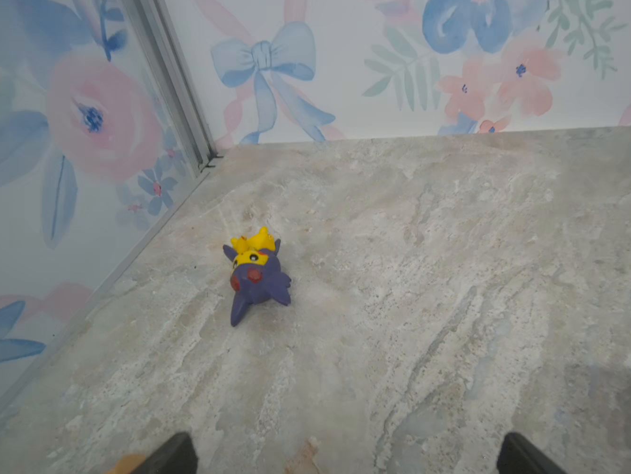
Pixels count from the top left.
How much more forward travel do the fingers need to be level with the purple figurine at pixel (x=260, y=281)?
A) 19.0cm
B) 9.0cm
C) 27.7cm
D) 13.1cm
D
For the purple figurine at pixel (x=260, y=281), what's the left/right correction for the gripper?
A) right 5.9cm
B) left 5.9cm
B
